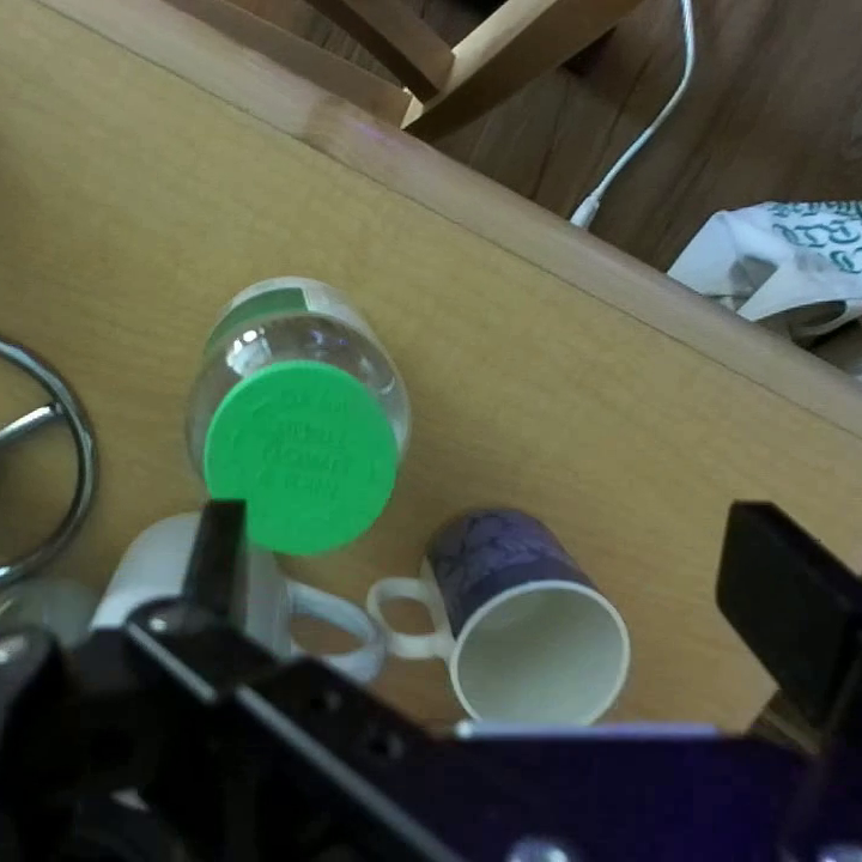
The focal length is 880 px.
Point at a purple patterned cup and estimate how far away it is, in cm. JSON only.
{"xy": [535, 654], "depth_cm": 40.4}
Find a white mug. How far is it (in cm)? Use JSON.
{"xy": [152, 566], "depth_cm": 37.3}
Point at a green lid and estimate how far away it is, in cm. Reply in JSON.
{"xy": [302, 456], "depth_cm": 25.2}
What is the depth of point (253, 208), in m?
0.400
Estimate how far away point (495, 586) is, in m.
0.370
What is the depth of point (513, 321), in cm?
42.5
